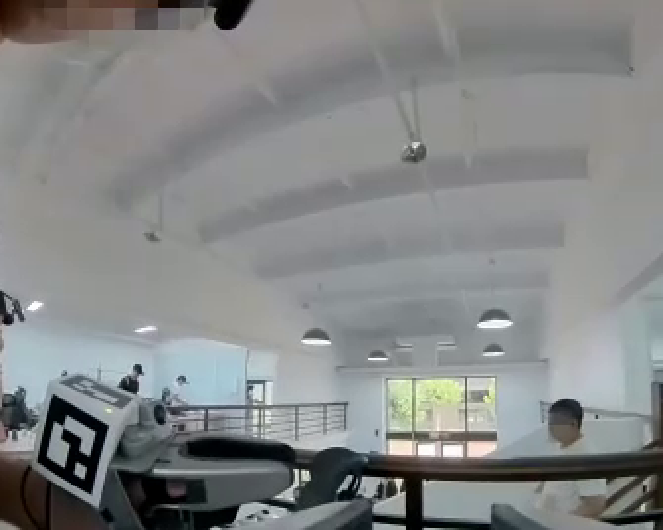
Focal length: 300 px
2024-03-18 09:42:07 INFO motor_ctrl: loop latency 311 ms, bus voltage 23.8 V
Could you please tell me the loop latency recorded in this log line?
311 ms
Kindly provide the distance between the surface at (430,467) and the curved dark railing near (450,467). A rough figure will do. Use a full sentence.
The distance from the surface at (430,467) to the curved dark railing near (450,467) is 7 centimetres.
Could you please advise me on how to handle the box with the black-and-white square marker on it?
Please hold it gently by its edges and avoid scratching or covering the printed marker, so that it stays readable.
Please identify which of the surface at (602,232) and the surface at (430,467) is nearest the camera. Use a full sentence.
Out of the surface at (602,232) and the surface at (430,467), closest to the camera is the surface at (430,467).
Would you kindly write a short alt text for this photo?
A wide-angle view of a white hall with domed pendant lamps, a large window at the far end and a few people in the background.
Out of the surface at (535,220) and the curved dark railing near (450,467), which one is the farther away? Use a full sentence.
Looking at the surface at (535,220) and the curved dark railing near (450,467), the one further back is the surface at (535,220).
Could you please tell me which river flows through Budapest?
The Danube
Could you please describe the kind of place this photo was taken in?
It is a bright, white indoor space with a high ceiling, hanging lamps and dark railings.
